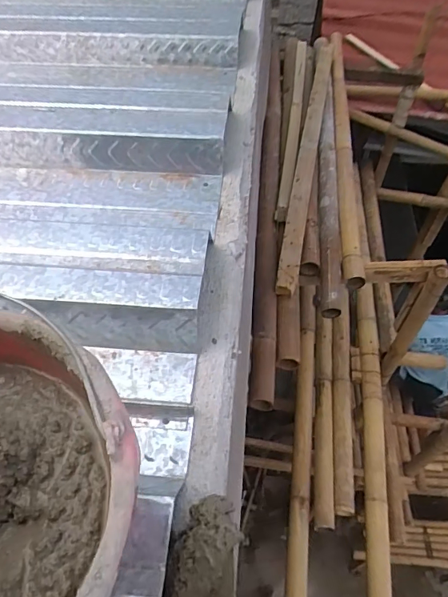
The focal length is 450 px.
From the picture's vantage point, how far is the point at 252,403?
0.999 metres

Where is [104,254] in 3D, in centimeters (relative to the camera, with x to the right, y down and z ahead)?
(-14.6, -5.3, 55.2)

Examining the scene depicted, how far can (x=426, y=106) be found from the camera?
2040mm

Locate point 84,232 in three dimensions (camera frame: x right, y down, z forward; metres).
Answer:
(-0.175, -0.083, 0.568)

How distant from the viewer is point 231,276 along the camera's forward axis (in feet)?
1.980

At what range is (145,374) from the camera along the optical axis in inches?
20.09

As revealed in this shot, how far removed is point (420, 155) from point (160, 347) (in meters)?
2.068

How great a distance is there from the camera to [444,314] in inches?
94.26

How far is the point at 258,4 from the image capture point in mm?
1059

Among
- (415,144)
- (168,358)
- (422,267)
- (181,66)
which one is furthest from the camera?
(415,144)

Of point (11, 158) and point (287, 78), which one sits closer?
point (11, 158)

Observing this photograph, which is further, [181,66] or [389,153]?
[389,153]

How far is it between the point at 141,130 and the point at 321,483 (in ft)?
3.807

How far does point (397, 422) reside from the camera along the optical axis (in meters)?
2.132

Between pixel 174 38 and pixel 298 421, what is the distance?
116.4cm

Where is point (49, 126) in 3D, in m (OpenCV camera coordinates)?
(-0.276, -0.272, 0.714)

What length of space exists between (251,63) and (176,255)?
0.540 metres

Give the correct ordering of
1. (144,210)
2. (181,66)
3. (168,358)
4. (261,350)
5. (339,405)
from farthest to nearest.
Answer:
1. (339,405)
2. (261,350)
3. (181,66)
4. (144,210)
5. (168,358)

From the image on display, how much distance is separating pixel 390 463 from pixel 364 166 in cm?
141.2

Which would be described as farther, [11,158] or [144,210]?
[11,158]

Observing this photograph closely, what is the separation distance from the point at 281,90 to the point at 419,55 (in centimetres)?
62.7

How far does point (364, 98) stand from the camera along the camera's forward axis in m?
1.972

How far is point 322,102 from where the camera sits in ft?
5.240
